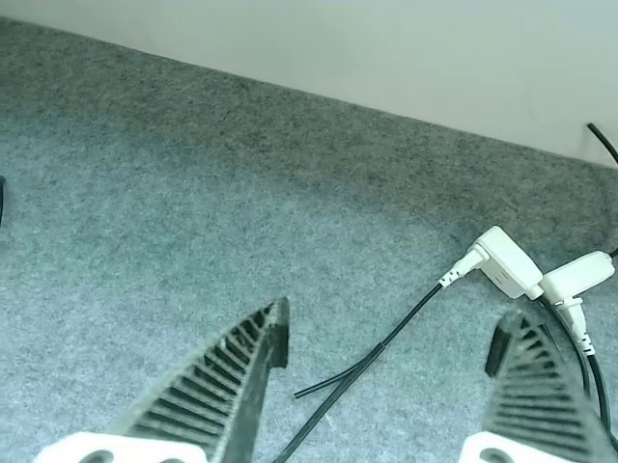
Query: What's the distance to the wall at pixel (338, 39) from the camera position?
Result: 34.0 cm.
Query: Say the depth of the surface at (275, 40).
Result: 36.0 cm.
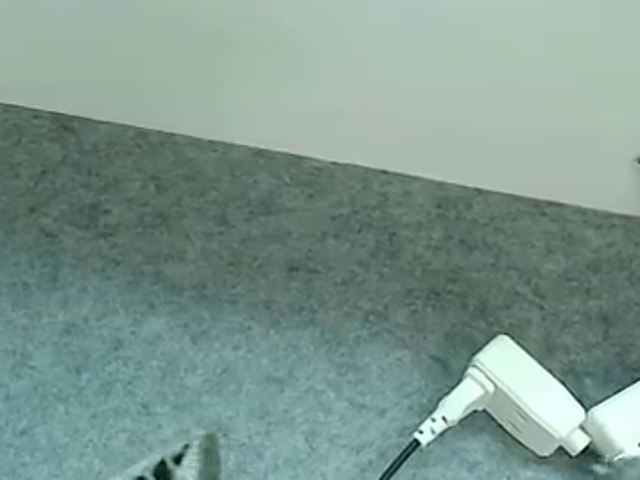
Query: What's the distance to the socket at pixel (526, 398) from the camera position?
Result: 33.4 cm.
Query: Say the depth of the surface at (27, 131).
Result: 43.8 cm.
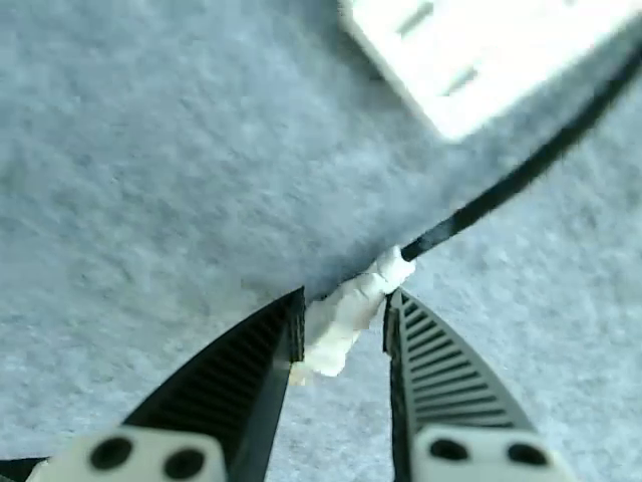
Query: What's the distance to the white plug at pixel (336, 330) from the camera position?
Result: 13.4 cm.
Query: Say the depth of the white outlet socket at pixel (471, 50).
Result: 7.6 cm.
